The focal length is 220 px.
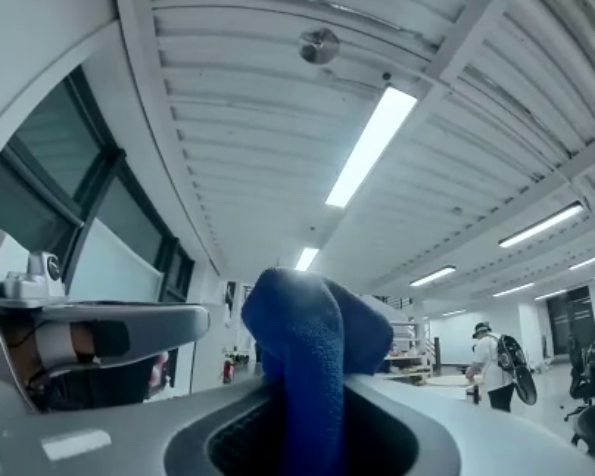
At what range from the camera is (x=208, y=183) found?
2.385 metres

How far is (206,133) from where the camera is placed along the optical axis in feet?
5.860

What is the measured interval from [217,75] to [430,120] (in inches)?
62.02

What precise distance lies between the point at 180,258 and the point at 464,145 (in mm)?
4179

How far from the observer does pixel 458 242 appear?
9.168 ft

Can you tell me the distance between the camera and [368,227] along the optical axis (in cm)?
299.1

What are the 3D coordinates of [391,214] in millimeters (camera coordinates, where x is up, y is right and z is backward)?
(317, 1172, -2640)

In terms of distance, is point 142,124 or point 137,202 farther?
point 137,202

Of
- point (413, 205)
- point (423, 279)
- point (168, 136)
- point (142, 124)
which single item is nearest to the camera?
point (142, 124)

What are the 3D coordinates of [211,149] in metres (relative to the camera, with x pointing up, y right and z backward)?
(0.816, -0.794, -1.955)

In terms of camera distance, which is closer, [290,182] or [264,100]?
[264,100]

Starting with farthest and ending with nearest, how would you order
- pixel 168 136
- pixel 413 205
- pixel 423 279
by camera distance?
pixel 423 279 → pixel 413 205 → pixel 168 136

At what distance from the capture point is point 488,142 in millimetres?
1467

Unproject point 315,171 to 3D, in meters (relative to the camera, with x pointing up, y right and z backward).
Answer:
(0.648, 0.172, -2.127)

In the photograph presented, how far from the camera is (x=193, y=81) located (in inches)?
53.82

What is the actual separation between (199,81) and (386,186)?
6.261ft

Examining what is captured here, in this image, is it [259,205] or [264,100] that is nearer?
[264,100]

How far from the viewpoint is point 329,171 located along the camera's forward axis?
2.109 m

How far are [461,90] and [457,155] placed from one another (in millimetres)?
666

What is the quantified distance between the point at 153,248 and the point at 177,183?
1.107 meters

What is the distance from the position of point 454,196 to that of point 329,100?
1787 mm

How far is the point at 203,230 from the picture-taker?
3195 millimetres

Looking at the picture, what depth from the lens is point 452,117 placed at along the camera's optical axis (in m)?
1.376
